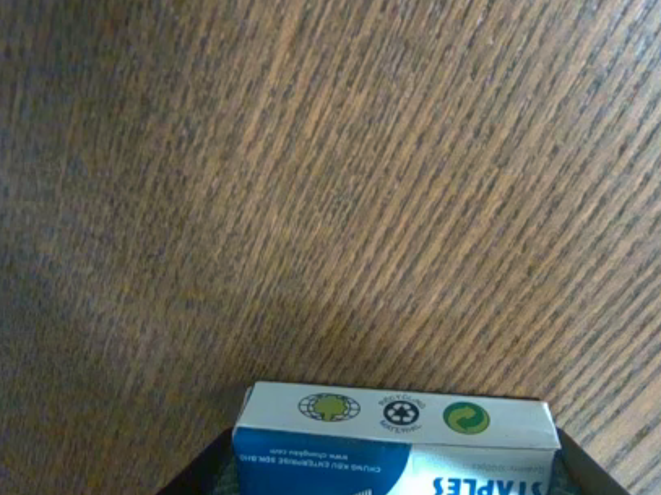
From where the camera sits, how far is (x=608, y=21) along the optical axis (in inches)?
2.51

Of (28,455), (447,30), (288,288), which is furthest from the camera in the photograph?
(28,455)

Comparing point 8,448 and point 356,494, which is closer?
point 356,494

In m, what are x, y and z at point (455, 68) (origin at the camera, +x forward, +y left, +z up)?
(0.070, -0.017, 0.024)

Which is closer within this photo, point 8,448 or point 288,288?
point 288,288

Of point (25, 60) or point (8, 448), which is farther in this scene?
point (8, 448)

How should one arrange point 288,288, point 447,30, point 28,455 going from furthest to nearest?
point 28,455 > point 288,288 > point 447,30

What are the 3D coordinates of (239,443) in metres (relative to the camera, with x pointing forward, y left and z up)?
(0.084, 0.014, -0.031)

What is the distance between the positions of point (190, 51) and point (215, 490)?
2.40 inches

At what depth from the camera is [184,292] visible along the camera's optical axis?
0.093 metres

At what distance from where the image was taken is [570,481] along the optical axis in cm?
6.9

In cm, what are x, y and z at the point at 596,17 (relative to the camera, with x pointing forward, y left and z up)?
(6.4, -3.4, 3.0)

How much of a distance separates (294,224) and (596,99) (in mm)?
47

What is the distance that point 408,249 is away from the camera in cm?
8.2

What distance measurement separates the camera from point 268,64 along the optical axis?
0.245 feet

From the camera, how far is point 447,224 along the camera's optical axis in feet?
0.259

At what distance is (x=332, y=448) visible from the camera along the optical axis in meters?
0.082

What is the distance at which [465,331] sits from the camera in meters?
0.086

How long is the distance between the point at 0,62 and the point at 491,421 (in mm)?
92

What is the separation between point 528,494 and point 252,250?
59mm

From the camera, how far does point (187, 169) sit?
0.083 metres

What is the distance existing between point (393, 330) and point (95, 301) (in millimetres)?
52

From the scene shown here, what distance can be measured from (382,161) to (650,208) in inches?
1.57
